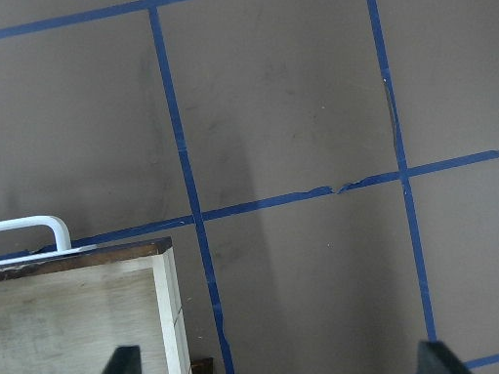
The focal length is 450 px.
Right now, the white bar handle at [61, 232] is 252 mm from the gripper tips.
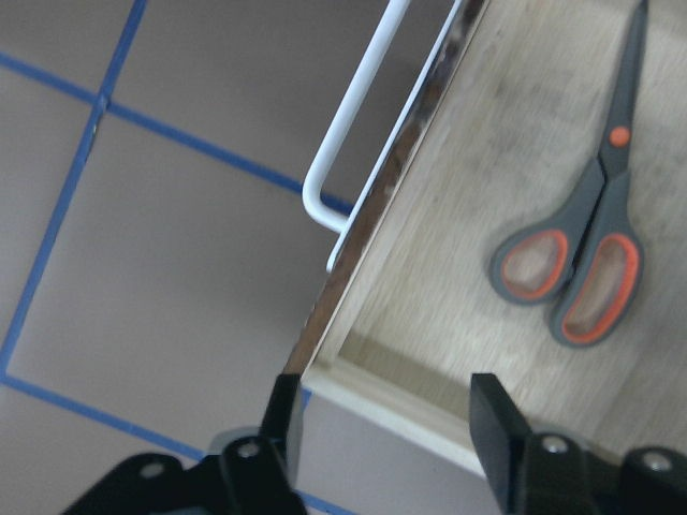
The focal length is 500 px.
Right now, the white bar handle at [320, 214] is 129 mm from the gripper tips.
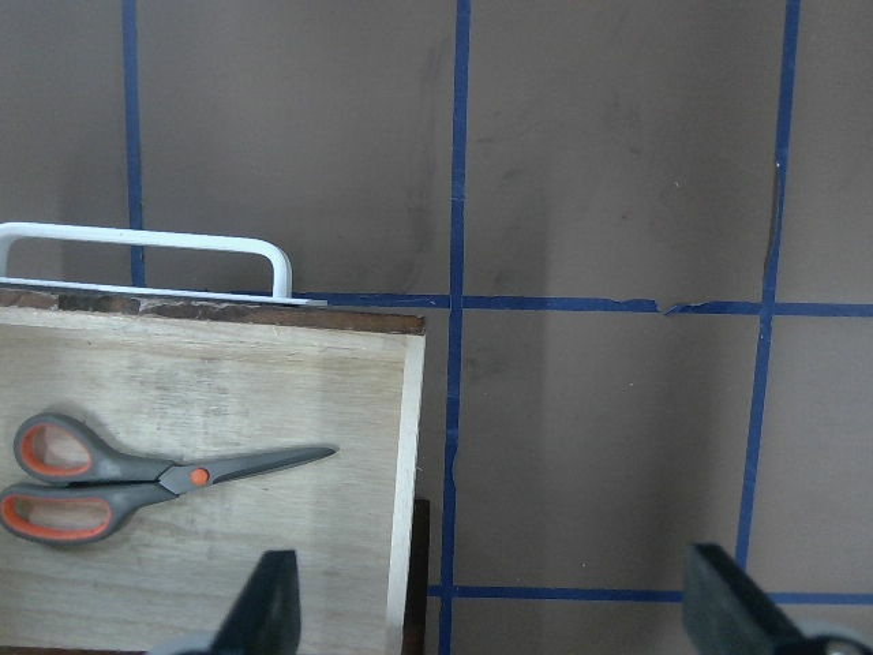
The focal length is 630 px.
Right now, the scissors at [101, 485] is 297 mm from the gripper tips.
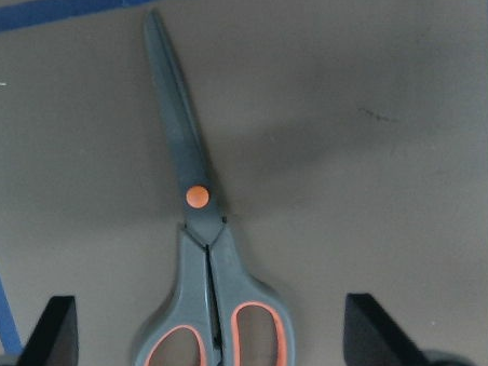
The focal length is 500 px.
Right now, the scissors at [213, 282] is 76 mm from the gripper tips.
